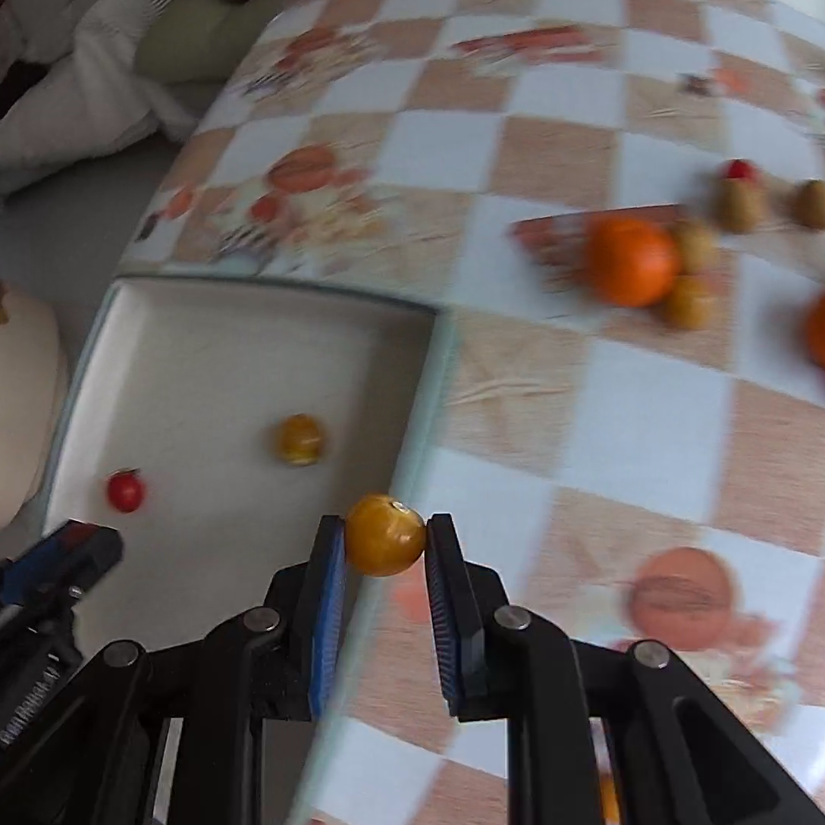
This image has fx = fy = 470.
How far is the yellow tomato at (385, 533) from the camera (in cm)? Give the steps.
Physical size: about 2.1 cm
Opposite edges: (385, 494), (385, 576)
Apparent size = 576 - 494 = 82 px
Distance from the camera = focal length * physical size / apparent size = 470 * 2.1 / 82 = 12.0 cm
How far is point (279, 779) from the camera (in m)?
0.172
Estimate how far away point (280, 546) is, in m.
0.199
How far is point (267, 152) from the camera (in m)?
0.273
